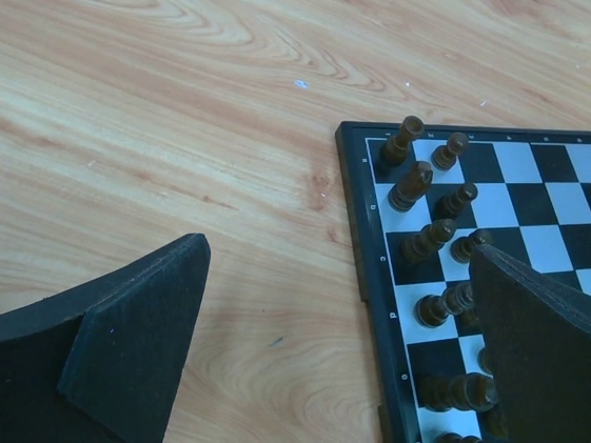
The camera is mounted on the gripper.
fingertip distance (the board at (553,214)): 214 millimetres
